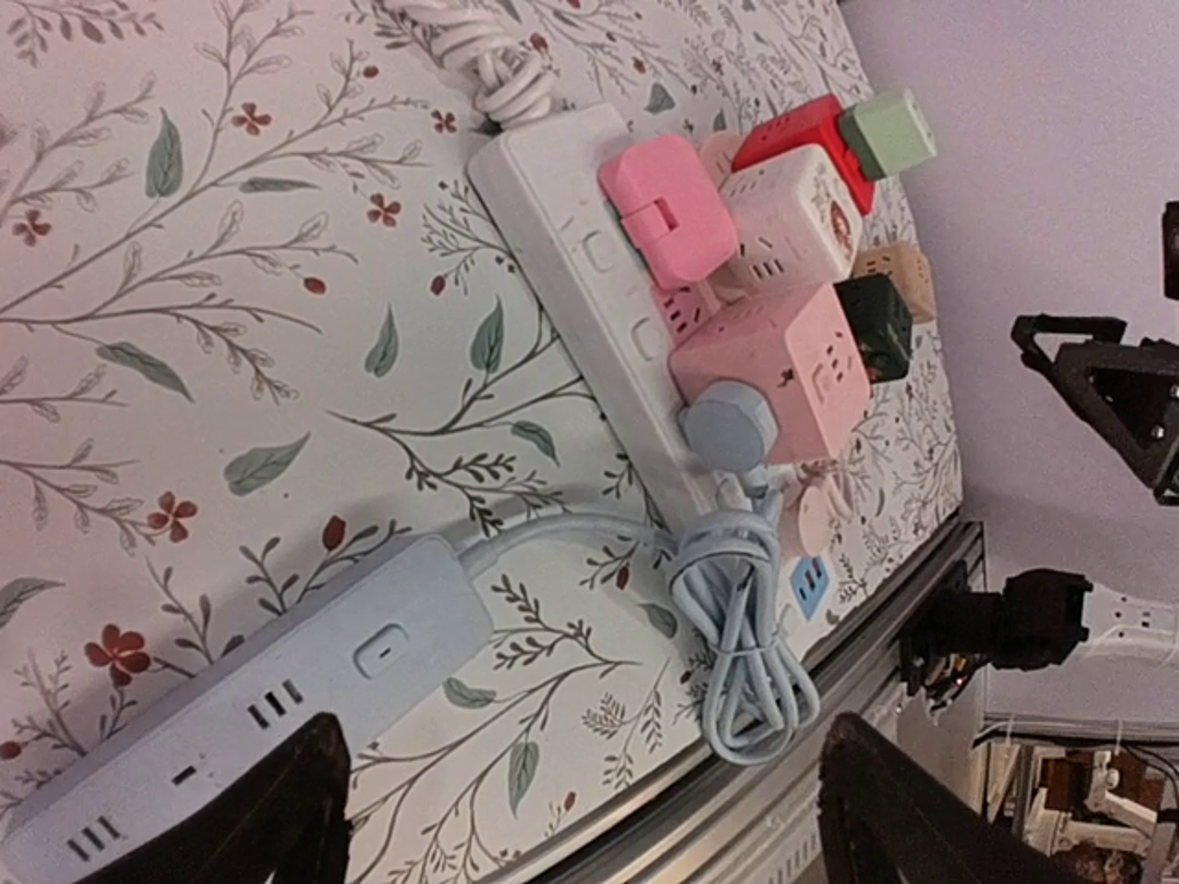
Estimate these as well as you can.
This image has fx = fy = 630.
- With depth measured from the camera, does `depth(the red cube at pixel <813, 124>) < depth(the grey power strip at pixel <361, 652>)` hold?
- no
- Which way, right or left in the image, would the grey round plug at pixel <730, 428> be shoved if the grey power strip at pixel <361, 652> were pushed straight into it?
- right
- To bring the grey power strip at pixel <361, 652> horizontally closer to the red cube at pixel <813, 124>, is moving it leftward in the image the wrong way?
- yes
